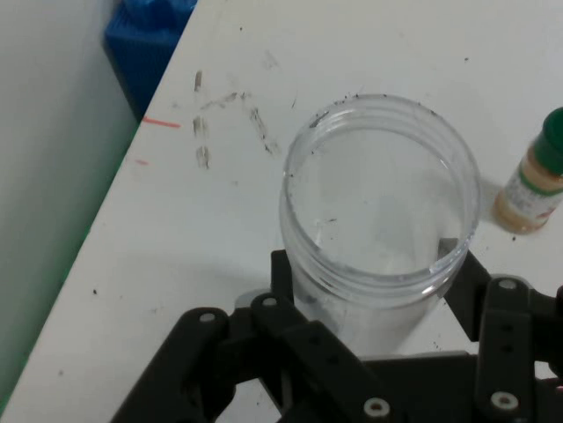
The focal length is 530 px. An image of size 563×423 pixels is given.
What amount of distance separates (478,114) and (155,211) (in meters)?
0.270

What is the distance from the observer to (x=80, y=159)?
608 millimetres

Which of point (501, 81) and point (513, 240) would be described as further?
point (501, 81)

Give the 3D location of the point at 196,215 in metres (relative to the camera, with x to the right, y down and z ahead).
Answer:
(-0.065, 0.003, 0.400)

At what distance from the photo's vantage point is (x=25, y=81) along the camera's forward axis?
0.501 m

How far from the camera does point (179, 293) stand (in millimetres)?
371

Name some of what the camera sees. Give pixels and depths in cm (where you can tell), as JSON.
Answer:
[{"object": "jar", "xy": [378, 176]}, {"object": "spice bottle", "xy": [531, 180], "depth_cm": 33.5}]

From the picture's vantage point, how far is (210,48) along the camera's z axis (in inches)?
18.90

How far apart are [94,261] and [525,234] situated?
1.013 feet

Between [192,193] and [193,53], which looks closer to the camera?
[192,193]

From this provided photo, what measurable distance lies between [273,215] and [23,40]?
29.3cm

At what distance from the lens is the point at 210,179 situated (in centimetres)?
41.5

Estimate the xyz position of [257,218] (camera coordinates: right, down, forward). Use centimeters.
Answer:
(-1.9, 0.6, 39.7)

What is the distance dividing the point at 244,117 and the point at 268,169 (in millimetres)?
55

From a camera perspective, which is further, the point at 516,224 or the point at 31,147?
the point at 31,147

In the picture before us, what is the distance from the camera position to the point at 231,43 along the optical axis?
1.582 ft

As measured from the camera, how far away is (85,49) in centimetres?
58.1

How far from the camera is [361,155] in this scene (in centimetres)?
18.5
